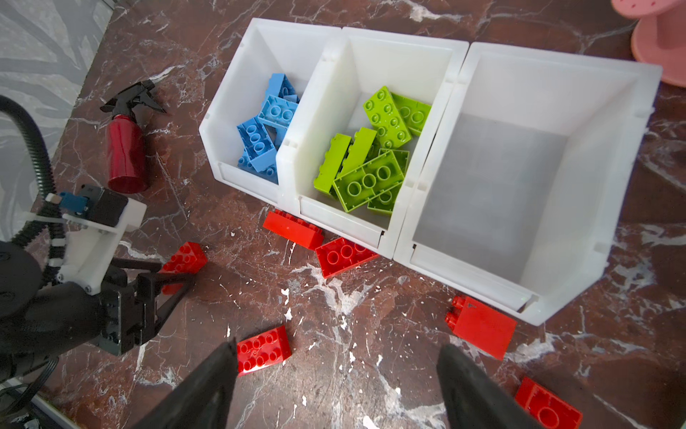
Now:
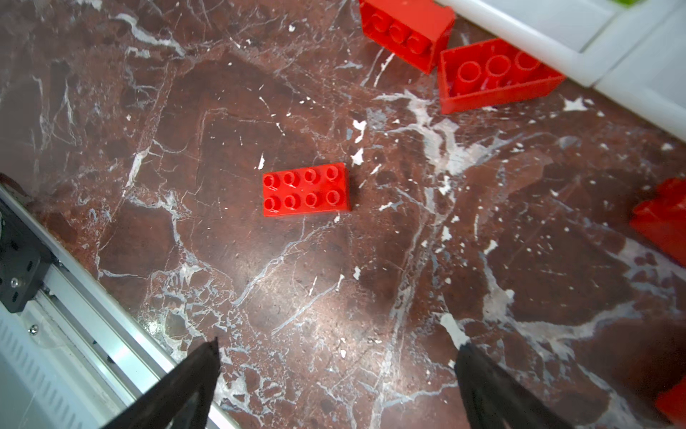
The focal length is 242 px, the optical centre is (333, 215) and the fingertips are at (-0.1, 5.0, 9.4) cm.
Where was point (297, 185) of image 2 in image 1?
[256, 347]
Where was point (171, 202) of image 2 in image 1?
[170, 376]
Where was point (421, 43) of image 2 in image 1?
[303, 245]
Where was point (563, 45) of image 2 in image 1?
[369, 245]
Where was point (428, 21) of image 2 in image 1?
[302, 238]
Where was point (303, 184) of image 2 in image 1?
[260, 346]
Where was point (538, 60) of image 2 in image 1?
[364, 247]
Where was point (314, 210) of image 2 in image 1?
[270, 363]
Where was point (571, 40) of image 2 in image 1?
[371, 243]
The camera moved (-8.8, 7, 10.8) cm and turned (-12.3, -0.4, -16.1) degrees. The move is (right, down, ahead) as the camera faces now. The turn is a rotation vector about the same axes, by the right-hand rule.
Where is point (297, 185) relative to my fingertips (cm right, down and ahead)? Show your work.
Match in image 1: (256, 347)
Lens distortion: small, but non-square pixels can throw off triangulation
Estimated depth: about 17.6 cm
Right of the camera = (x - centre x) * depth / focal length = (297 - 333) * 17.6 / 242 = -2.6 cm
Down from the camera = (y - centre y) * depth / focal length = (185 - 215) * 17.6 / 242 = -2.2 cm
From the fingertips = (right, down, depth) - fingertips = (-2.6, -2.2, 17.6) - (-0.1, 5.0, 9.4) = (-2.5, -7.2, 8.2) cm
If I closed now, would that point be between the fingertips? no
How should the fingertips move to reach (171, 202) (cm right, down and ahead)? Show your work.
Match in image 1: (170, 376)
Lens distortion: small, but non-square pixels can throw off triangulation
Estimated depth: about 22.8 cm
Right of the camera = (x - centre x) * depth / focal length = (171 - 333) * 22.8 / 242 = -15.3 cm
Down from the camera = (y - centre y) * depth / focal length = (202 - 215) * 22.8 / 242 = -1.2 cm
From the fingertips = (right, down, depth) - fingertips = (-15.3, -1.2, 22.8) - (-0.1, 5.0, 9.4) = (-15.2, -6.2, 13.4) cm
If I closed now, would that point be between the fingertips? no
